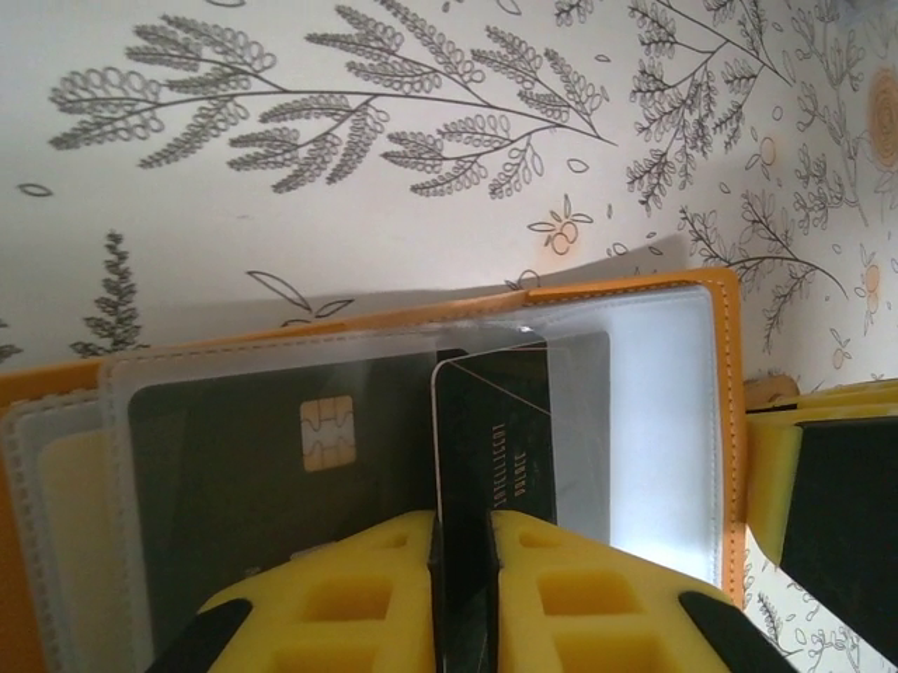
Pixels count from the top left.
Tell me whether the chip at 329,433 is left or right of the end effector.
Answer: Left
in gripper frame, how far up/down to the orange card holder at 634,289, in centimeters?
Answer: Up by 2.9 centimeters
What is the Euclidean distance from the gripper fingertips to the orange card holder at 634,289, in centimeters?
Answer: Roughly 6.4 centimeters
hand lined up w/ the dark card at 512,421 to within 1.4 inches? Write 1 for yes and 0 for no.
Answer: 1
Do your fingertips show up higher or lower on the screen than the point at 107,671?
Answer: Higher
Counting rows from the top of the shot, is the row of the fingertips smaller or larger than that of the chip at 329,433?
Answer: Larger
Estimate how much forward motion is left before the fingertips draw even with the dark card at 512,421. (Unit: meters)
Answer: Roughly 0.011 meters
